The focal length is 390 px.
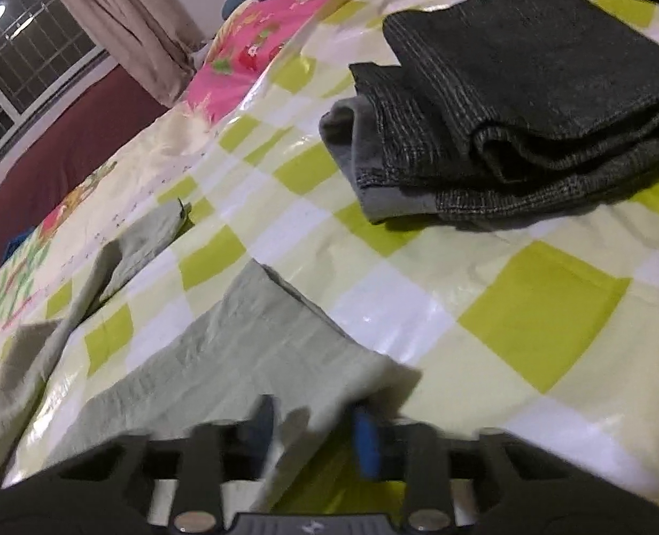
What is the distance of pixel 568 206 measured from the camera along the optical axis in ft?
0.480

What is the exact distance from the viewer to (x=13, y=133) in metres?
1.629

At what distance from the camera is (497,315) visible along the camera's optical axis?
14.1 centimetres

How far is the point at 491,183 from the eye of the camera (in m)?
0.158

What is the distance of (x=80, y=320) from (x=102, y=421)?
0.623ft

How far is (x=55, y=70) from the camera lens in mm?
1668

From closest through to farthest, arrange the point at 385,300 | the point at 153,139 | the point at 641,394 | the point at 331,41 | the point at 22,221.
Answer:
the point at 641,394, the point at 385,300, the point at 331,41, the point at 153,139, the point at 22,221

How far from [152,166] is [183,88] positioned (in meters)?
1.486

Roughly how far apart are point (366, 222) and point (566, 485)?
174mm

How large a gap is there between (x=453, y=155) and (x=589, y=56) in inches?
4.13

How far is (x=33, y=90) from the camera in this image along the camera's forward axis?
1.657 metres

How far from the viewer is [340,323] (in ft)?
0.564

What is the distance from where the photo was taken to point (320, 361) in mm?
144

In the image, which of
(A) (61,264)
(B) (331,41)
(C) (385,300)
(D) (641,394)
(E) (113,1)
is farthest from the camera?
(E) (113,1)

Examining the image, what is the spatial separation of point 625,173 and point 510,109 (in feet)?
0.184

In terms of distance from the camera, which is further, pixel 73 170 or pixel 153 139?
pixel 73 170

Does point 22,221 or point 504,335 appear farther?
point 22,221

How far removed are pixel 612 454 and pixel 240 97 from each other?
58.0 cm

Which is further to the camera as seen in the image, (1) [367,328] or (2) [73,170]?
(2) [73,170]

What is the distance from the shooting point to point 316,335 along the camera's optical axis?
15.9 centimetres

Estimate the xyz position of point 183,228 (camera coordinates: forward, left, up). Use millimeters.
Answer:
(346, 133, 38)

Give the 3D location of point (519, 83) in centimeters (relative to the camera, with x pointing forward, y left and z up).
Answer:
(15.7, -8.9, 8.8)

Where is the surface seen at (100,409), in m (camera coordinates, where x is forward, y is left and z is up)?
(0.186, 0.129, -0.078)
